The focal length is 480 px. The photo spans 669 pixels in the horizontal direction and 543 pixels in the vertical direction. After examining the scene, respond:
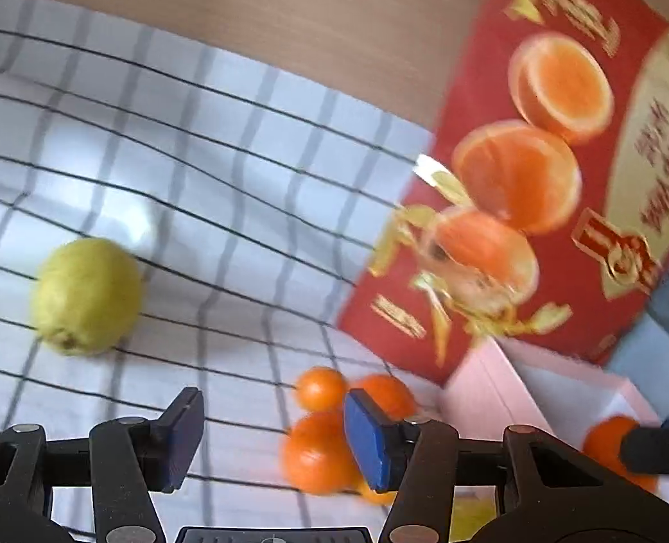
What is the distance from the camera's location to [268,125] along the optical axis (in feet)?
1.110

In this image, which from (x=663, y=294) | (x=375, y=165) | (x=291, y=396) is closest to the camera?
(x=291, y=396)

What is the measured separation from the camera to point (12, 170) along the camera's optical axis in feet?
0.804

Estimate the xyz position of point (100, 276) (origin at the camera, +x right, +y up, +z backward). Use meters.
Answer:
(-0.111, -0.002, -0.210)

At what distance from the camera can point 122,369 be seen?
23.3 cm

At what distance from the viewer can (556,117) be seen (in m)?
0.287

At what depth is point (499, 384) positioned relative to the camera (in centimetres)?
28.7

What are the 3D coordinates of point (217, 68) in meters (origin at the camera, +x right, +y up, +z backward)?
(-0.079, 0.144, -0.311)

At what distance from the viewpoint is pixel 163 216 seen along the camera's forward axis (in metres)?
0.279

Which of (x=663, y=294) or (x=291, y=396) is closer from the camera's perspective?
(x=291, y=396)

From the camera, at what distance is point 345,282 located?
0.371 meters

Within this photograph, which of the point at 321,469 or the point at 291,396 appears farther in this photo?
the point at 291,396

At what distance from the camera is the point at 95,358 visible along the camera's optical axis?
0.230 metres

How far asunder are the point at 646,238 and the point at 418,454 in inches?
13.06

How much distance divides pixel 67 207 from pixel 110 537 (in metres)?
0.251

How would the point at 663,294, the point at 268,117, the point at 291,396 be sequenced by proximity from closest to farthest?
the point at 291,396, the point at 268,117, the point at 663,294

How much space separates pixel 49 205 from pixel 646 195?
41.3cm

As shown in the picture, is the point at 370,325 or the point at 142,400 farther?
the point at 370,325

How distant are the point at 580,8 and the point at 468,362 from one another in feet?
0.864

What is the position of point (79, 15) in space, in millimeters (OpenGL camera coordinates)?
(-171, 182, -267)

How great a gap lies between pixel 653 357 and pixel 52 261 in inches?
19.05

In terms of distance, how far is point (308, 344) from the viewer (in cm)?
33.6

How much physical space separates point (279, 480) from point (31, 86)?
0.935 feet
